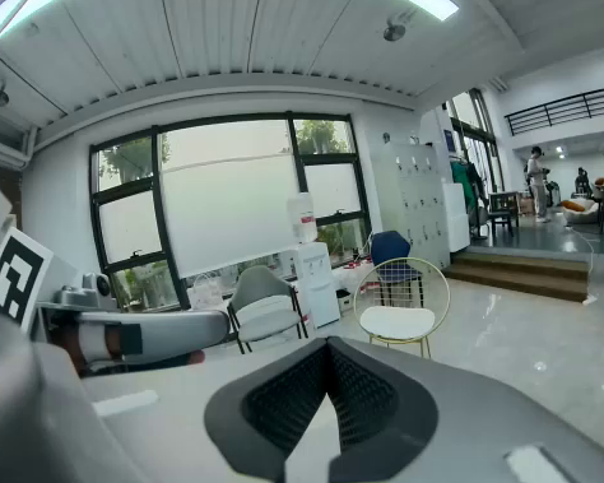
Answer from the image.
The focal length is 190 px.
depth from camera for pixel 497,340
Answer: 852 millimeters
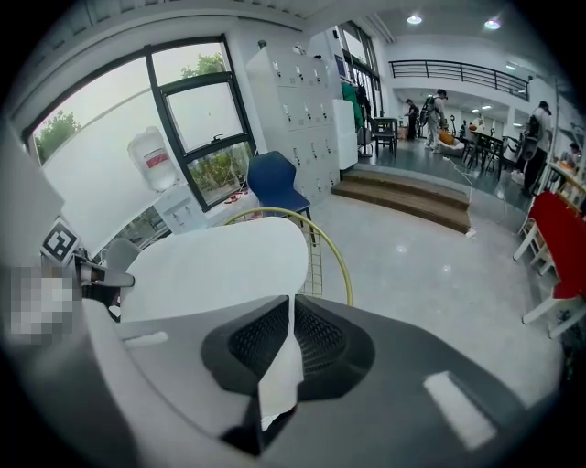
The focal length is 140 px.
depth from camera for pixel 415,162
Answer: 1772 millimeters
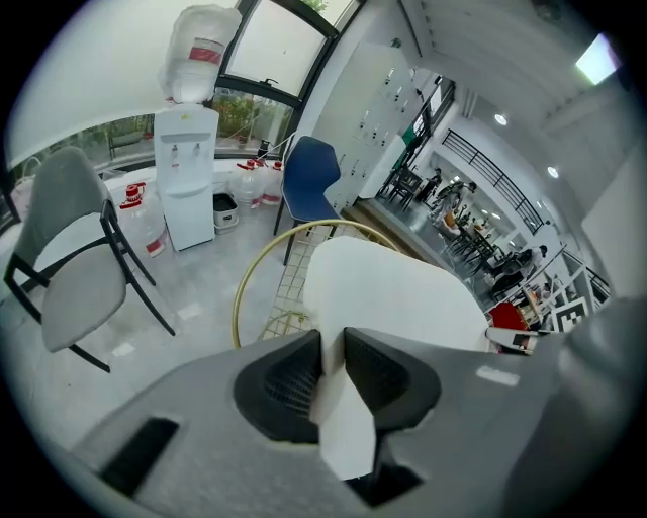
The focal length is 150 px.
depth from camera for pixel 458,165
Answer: 4222 millimeters
